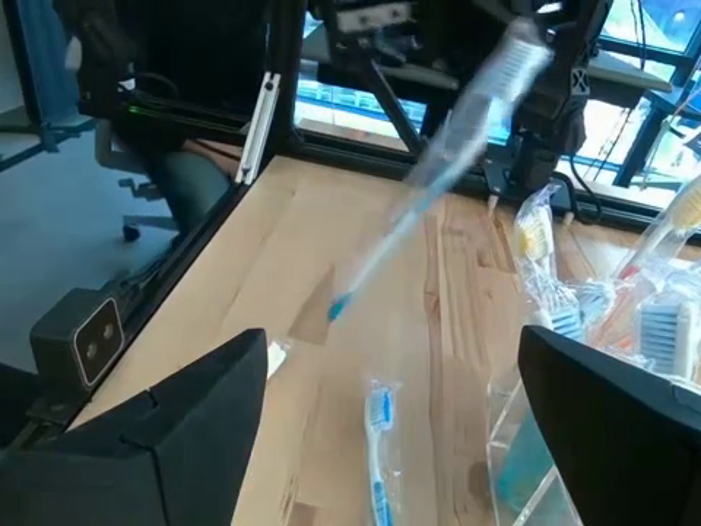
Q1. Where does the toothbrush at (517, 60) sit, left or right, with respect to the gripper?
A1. Easy: right.

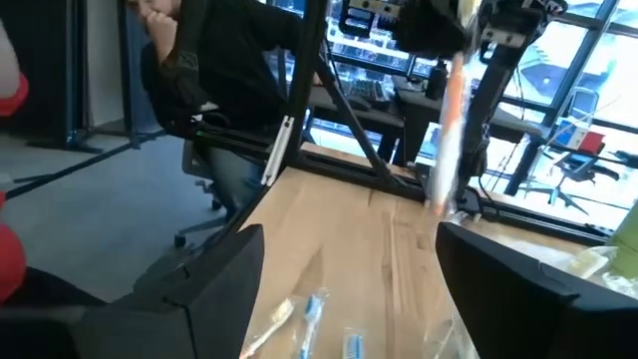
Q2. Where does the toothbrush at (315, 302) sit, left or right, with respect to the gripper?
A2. Easy: left.

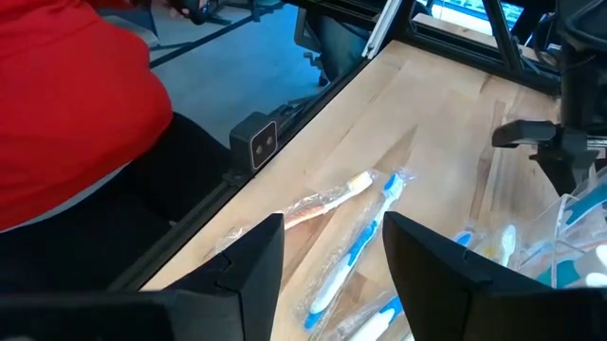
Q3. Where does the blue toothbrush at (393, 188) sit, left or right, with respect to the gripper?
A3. Easy: right.

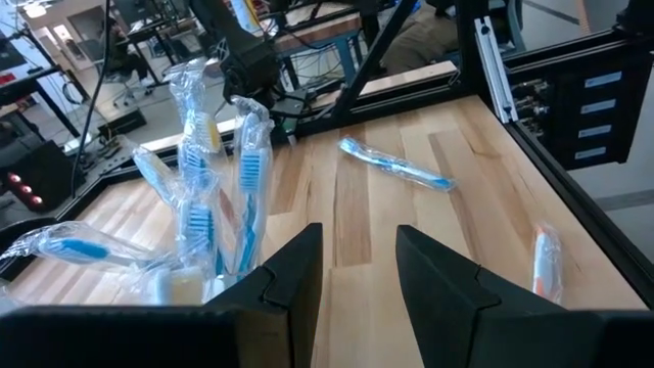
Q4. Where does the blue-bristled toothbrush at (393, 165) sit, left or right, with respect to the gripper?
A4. Easy: right.

